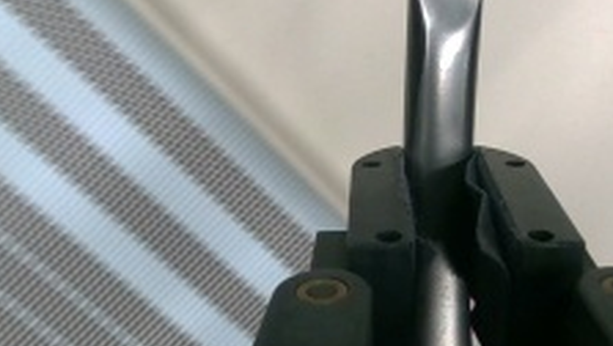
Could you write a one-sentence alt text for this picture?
A dark robotic gripper grasps a shiny metal object above a pale surface and a striped woven material.
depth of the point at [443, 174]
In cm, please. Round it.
10
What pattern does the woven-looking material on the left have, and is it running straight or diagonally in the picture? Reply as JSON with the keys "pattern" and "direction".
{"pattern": "stripes", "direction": "diagonal"}
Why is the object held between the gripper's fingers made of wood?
It isn't; it looks like shiny metal.
